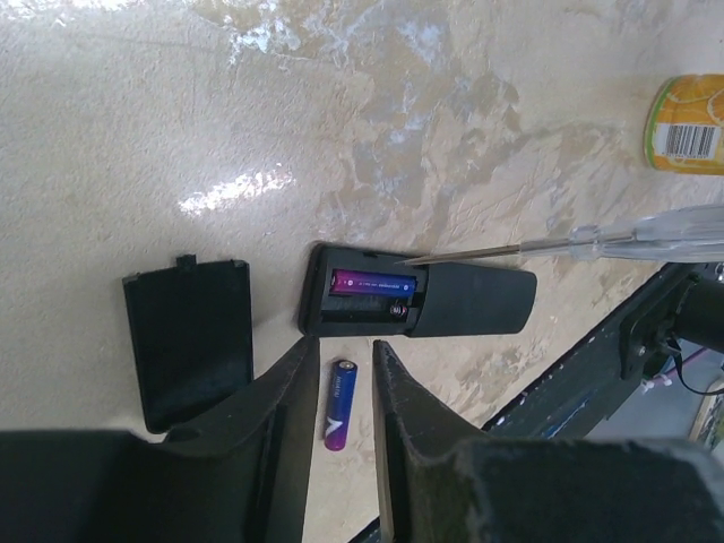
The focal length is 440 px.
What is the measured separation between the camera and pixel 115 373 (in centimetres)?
14.1

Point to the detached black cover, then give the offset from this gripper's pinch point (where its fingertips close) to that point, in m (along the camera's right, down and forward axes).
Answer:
(190,339), offset (-0.051, -0.003, -0.002)

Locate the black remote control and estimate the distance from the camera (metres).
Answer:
(421, 300), 0.202 metres

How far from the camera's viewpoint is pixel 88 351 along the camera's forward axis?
0.134 meters

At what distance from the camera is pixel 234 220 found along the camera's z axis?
14.9 cm

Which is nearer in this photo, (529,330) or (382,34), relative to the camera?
(382,34)

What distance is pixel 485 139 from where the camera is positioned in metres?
0.210

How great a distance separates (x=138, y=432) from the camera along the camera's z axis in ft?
0.499

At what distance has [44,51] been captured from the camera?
10.6cm

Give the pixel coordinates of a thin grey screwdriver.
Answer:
(566, 240)

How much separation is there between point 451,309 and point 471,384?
0.082 meters

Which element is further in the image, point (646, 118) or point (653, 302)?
point (653, 302)

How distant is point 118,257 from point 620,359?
1.372ft

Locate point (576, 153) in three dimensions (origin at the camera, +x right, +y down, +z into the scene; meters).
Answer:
(0.123, -0.073, 0.261)

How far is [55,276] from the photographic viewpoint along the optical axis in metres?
0.123

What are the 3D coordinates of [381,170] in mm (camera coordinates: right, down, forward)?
(5, -43, 179)

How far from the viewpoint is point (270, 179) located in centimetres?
15.2

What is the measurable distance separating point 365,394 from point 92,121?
0.159 meters

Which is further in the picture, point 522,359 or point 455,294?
point 522,359

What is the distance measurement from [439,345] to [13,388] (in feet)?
0.598
